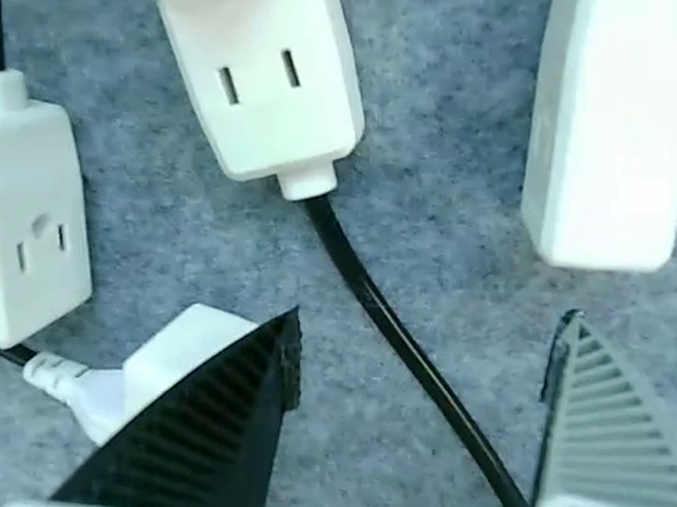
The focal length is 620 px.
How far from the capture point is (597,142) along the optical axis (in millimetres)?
97

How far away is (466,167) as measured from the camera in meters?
0.129

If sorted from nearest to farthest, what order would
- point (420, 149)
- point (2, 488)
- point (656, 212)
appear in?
point (656, 212), point (420, 149), point (2, 488)

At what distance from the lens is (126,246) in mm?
150

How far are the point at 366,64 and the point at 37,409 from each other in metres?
0.132

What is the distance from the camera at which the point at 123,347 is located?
16.1 cm

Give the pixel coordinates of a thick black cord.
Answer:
(402,343)

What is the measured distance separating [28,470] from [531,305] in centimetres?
15.1

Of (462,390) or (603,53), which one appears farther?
(462,390)

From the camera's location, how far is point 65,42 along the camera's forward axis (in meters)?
0.132

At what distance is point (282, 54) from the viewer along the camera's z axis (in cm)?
10.7

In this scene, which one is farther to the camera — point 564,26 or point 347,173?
point 347,173

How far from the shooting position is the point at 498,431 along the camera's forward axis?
15.2 cm

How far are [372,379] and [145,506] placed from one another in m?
0.078

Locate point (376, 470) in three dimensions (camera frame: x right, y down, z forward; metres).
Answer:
(0.010, 0.057, 0.164)

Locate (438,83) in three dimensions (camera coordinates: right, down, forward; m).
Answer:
(0.020, -0.034, 0.124)

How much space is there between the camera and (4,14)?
13.2cm

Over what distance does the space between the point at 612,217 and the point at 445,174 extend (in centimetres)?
3.9
